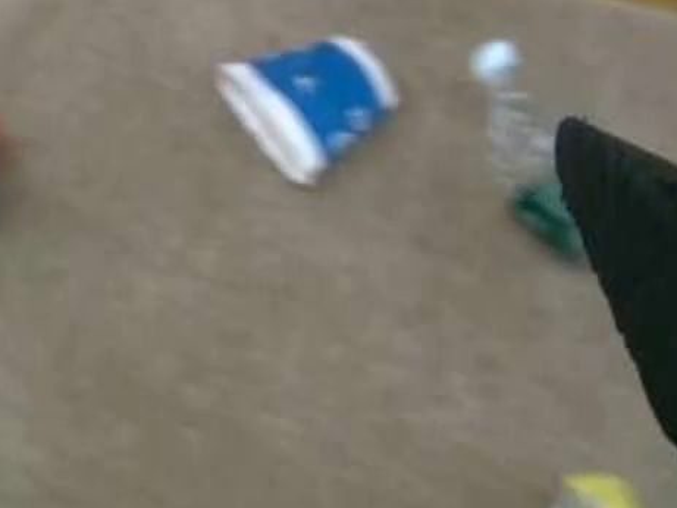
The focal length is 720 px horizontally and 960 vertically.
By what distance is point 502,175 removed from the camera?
0.57 meters

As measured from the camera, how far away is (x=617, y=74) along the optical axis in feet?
2.16

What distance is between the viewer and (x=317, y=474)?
413mm

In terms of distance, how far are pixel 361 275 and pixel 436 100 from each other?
169 millimetres

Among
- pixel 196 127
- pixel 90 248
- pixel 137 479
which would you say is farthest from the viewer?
pixel 196 127

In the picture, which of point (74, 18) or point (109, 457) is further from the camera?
point (74, 18)

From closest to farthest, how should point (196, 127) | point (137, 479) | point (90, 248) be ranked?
point (137, 479) → point (90, 248) → point (196, 127)

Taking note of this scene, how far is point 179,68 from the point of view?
23.13 inches

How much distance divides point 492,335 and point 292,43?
0.873ft

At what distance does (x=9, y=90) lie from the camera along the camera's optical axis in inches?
21.35

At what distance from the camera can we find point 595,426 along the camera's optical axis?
1.513 ft

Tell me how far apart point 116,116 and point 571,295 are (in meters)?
0.35

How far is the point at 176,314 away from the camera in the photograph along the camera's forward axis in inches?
17.86

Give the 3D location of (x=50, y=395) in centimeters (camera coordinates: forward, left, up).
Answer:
(40.9, 17.3, -6.5)

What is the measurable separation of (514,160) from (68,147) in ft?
1.12

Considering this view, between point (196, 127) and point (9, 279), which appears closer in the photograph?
point (9, 279)

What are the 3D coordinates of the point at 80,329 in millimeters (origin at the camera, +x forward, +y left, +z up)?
(436, 166, -37)

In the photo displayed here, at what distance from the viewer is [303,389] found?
1.447ft

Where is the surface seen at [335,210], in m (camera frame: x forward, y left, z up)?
(0.523, 0.005, 0.024)

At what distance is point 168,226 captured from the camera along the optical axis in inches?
19.39

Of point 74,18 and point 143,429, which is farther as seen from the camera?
point 74,18

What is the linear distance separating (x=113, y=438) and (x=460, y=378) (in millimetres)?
213

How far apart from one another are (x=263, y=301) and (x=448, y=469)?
135 mm
